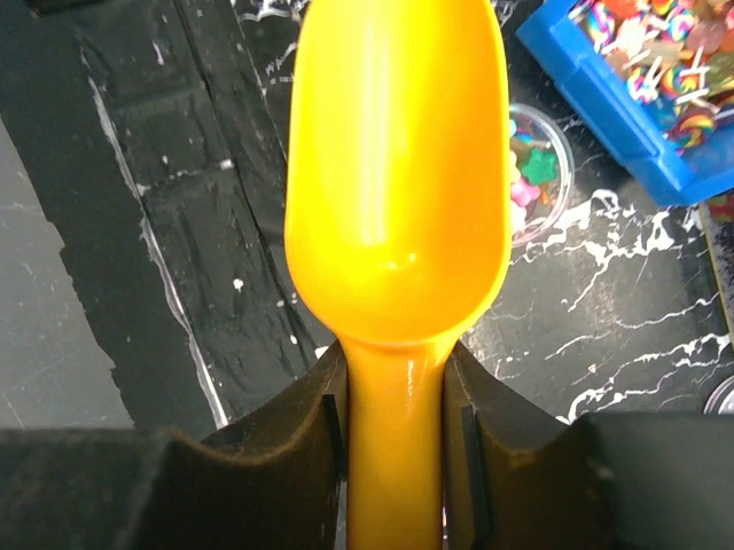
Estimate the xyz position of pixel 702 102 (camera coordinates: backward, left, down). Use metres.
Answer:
(-0.306, -0.218, -0.112)

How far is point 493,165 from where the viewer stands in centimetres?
13.1

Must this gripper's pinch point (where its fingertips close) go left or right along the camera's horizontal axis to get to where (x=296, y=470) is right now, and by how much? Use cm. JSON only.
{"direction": "left", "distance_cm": 1.9}

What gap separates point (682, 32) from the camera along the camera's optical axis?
0.310 meters

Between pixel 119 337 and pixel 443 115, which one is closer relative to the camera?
pixel 443 115

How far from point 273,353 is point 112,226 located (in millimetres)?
128

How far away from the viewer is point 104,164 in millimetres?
319

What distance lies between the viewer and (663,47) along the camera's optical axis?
31.0 centimetres

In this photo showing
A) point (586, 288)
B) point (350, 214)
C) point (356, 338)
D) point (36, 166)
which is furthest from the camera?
point (586, 288)

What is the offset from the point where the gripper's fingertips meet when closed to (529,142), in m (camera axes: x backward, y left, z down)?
(-0.143, -0.088, -0.100)

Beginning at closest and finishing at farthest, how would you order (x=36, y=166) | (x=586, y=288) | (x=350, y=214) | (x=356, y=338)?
1. (x=356, y=338)
2. (x=350, y=214)
3. (x=36, y=166)
4. (x=586, y=288)

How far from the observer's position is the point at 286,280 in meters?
0.340

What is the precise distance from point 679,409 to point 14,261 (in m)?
0.475

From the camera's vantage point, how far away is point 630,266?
1.156ft

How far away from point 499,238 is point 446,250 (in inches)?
0.63

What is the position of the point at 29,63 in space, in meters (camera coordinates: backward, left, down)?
(-0.311, 0.201, -0.126)

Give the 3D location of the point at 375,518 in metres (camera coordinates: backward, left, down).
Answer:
(-0.108, -0.002, 0.053)

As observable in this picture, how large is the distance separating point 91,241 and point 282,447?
0.306 m

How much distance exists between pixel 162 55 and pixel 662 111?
0.321 m

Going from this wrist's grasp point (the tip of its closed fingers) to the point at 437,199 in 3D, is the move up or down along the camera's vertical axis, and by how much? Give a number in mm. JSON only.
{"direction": "up", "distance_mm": 42}

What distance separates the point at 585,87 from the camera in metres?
0.293

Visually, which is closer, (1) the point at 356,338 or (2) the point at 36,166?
(1) the point at 356,338

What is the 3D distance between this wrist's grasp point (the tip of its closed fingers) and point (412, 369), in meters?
0.035

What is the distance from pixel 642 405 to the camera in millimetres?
363

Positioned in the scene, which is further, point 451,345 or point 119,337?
point 119,337

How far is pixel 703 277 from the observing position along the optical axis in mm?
358

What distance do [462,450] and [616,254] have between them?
0.316 meters
